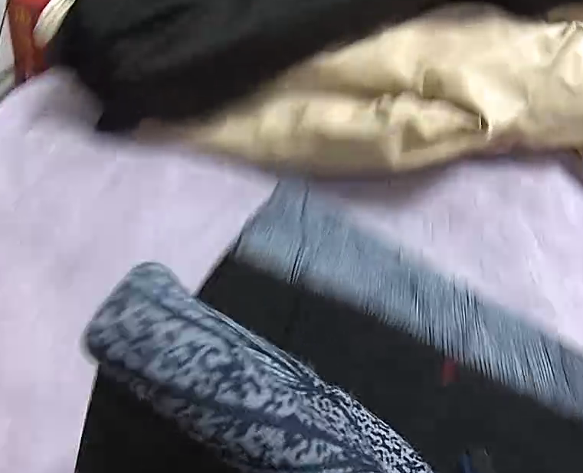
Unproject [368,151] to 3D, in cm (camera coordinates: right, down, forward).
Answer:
(4.2, -4.9, 26.4)

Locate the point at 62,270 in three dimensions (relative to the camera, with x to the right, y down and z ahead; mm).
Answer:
(-121, 11, 227)

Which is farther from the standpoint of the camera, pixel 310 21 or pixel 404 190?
pixel 404 190

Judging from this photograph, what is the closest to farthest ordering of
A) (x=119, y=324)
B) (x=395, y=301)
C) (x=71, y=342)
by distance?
(x=119, y=324) → (x=71, y=342) → (x=395, y=301)

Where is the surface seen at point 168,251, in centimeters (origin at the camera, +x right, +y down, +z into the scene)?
(-6.5, 0.6, 24.4)

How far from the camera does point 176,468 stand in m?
0.18

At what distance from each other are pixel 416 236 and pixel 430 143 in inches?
2.32

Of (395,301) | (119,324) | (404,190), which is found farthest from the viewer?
(404,190)

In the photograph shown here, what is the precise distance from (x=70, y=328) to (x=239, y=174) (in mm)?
129

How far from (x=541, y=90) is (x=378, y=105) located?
11.9 centimetres

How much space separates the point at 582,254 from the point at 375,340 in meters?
0.19

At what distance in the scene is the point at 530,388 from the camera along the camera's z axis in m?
0.23

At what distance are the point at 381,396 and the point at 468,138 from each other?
15.3 cm

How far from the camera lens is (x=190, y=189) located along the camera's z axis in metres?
0.27

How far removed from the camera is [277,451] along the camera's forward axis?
0.06 meters

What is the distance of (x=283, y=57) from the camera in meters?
0.25

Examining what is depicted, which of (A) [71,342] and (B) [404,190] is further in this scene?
(B) [404,190]

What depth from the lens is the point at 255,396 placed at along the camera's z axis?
0.203 ft

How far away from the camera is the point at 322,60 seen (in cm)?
25.7

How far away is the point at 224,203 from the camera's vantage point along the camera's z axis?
0.876 feet

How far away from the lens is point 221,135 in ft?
0.90

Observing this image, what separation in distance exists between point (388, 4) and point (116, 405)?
248 millimetres

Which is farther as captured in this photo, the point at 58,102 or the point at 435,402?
the point at 58,102
